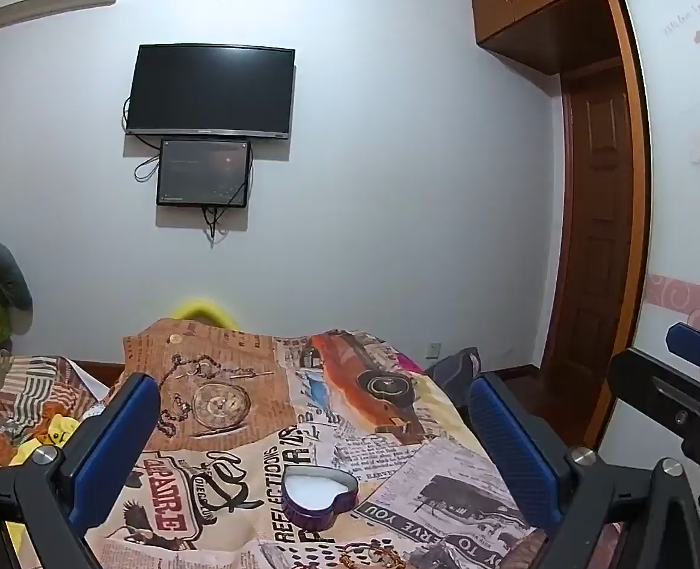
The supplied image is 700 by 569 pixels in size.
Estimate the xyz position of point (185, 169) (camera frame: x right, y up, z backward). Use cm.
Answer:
(-67.2, 47.5, -136.2)

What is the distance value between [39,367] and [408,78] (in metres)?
2.003

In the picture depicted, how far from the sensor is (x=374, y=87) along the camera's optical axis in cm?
160.6

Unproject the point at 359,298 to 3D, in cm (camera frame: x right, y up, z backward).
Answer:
(4.6, -6.5, -179.2)

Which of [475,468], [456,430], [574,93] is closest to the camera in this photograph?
[475,468]

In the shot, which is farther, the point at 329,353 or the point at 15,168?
the point at 15,168

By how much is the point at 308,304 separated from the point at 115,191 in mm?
1034

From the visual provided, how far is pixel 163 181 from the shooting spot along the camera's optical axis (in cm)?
134.1

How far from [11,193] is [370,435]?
184.1cm

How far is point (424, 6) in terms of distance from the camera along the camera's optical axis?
5.218ft

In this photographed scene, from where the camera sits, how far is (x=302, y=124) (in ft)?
5.061

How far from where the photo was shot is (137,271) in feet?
4.731

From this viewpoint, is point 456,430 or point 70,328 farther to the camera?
point 70,328

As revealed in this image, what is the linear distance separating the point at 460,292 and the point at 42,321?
2175mm

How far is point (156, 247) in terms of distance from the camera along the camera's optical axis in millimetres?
1451

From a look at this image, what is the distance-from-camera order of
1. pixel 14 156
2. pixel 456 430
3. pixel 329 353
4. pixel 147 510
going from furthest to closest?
1. pixel 14 156
2. pixel 329 353
3. pixel 456 430
4. pixel 147 510

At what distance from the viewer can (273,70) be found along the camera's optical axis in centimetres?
139.2

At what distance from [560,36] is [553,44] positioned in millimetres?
114

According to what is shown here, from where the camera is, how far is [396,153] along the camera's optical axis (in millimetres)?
1703

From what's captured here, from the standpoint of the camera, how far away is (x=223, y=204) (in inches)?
57.01

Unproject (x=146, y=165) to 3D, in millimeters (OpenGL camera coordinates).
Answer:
(-875, 515, -1368)

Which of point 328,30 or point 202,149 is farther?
point 328,30

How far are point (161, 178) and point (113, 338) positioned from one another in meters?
0.782
